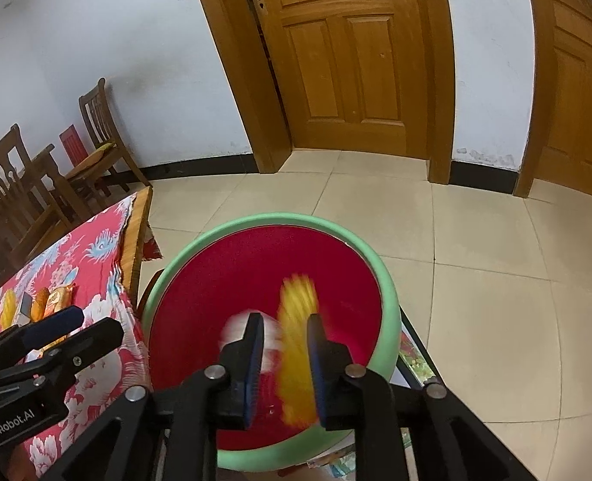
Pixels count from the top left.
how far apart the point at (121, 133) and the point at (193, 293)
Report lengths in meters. Approximately 1.911 meters.
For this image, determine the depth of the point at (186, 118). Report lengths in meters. The point at (186, 118) sits about 1.326 meters away.
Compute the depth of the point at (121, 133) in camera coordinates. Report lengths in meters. 1.539 meters or so.
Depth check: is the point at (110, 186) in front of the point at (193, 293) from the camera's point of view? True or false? false
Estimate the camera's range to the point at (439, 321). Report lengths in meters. It's about 0.669 meters away.
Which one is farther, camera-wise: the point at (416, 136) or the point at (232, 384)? Probably the point at (416, 136).
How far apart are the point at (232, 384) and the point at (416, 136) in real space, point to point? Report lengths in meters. 1.399 meters or so.
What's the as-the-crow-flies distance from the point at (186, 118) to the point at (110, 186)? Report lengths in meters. It's about 1.161 meters.
